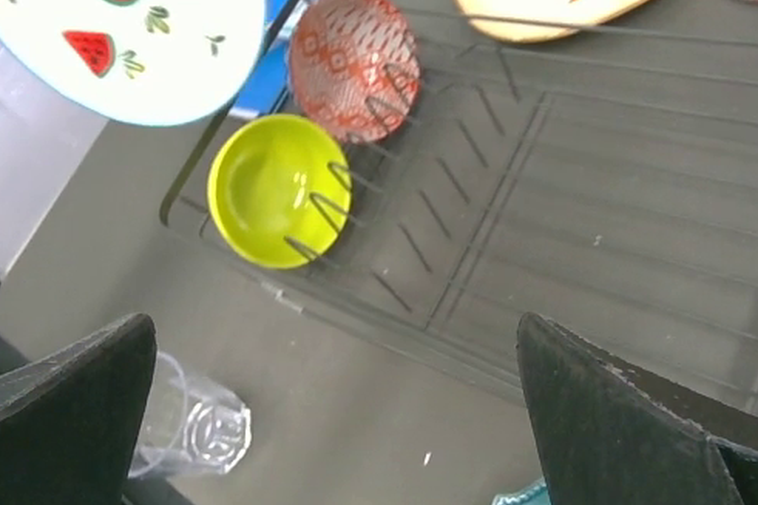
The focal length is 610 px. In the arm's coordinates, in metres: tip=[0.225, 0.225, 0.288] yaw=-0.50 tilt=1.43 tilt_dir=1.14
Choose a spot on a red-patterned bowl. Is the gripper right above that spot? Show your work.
Red-patterned bowl: at (351, 61)
Where the gripper would land: (535, 491)
Gap right in the image: about -0.078 m
Gap up in the image: about 0.311 m
Image right, in the arm's axes = (cos(yaw), sin(yaw)) = (cos(-0.50), sin(-0.50)) = (0.878, -0.479)
Image up, in the arm's axes = (-sin(yaw), cos(yaw)) = (0.479, 0.878)
Move = gap right * image right + gap up * image up = -0.078 * (0.878, -0.479) + 0.311 * (0.479, 0.878) = (0.080, 0.310) m
Goal = tip + move = (0.225, 0.225) + (0.080, 0.310) = (0.305, 0.535) m
Length of the move = sqrt(0.080^2 + 0.310^2) = 0.320 m
Lined up (within 0.02 m)? 0.320 >= 0.02, so no
